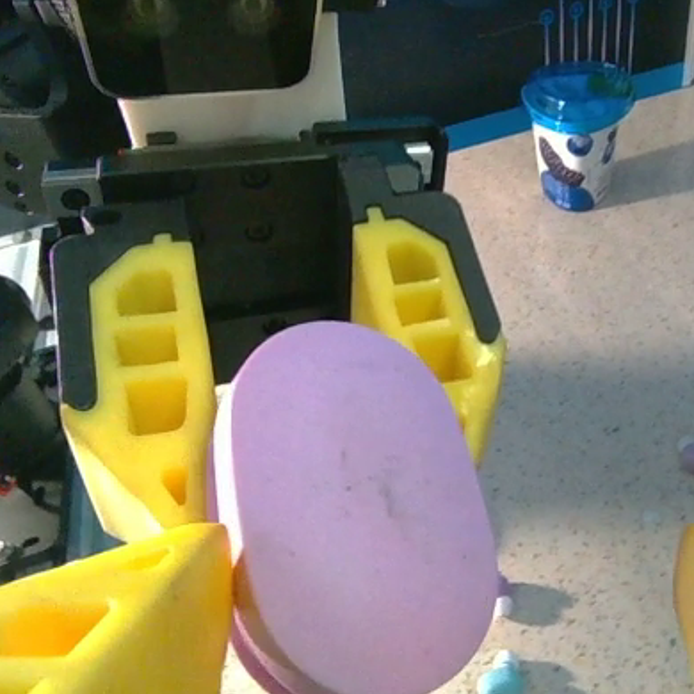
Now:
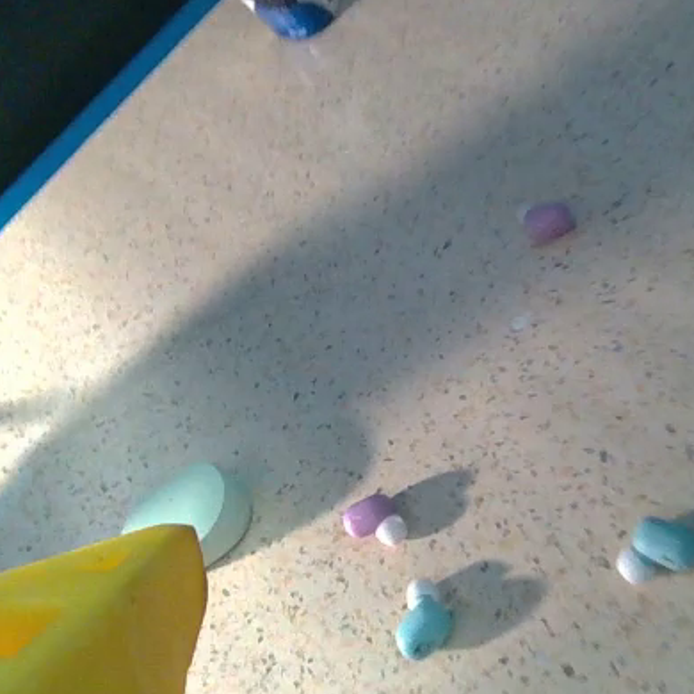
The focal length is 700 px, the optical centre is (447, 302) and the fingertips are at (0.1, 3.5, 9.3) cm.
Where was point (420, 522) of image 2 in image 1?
[521, 612]
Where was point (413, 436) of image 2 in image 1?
[538, 550]
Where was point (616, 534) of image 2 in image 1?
out of view
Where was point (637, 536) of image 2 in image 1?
out of view
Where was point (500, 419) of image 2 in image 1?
[608, 574]
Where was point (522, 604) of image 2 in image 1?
out of view
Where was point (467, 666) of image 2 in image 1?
out of view
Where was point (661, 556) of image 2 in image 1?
out of view
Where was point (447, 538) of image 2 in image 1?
[536, 634]
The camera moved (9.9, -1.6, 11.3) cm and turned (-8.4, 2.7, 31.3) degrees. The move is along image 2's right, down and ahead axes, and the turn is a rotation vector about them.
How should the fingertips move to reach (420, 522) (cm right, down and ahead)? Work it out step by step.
Same point in image 1: (521, 612)
Lens distortion: small
With the camera's turn undone = (521, 612) rotated by (8.4, -2.7, -31.3) degrees = (602, 430)
Parallax in x = 602 - 420 = 182 px
Pixels from centre = 602 - 447 = 155 px
Depth = (focal length * move right - pixels from centre * move ahead) / parallax = (700 * 9.9 - 155 * 11.3) / 182 = (6930 - 1751.5) / 182 = 5178.5 / 182 = 28.5 cm
Right of the camera = (x - centre x) * depth / focal length = (420 - 447) * 28.5 / 700 = -1.1 cm
Down from the camera = (y - centre y) * depth / focal length = (522 - 302) * 28.5 / 700 = 9.0 cm
From the fingertips = (right, down, depth) - fingertips = (-1.1, 9.0, 28.5) - (0.1, 3.5, 9.3) = (-1.2, 5.5, 19.2) cm
Is that point where the fingertips would close? no
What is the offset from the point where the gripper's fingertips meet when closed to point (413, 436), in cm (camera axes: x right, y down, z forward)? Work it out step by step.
Same point in image 1: (538, 550)
Lens distortion: small
With the camera's turn undone = (538, 550) rotated by (8.4, -2.7, -31.3) degrees = (588, 373)
Parallax in x = 588 - 413 = 175 px
Pixels from centre = 588 - 447 = 141 px
Depth = (focal length * move right - pixels from centre * move ahead) / parallax = (700 * 9.9 - 141 * 11.3) / 175 = (6930 - 1593.3) / 175 = 5336.7 / 175 = 30.5 cm
Right of the camera = (x - centre x) * depth / focal length = (413 - 447) * 30.5 / 700 = -1.5 cm
Down from the camera = (y - centre y) * depth / focal length = (436 - 302) * 30.5 / 700 = 5.8 cm
From the fingertips = (right, down, depth) - fingertips = (-1.5, 5.8, 30.5) - (0.1, 3.5, 9.3) = (-1.6, 2.3, 21.2) cm
Is that point where the fingertips would close? no
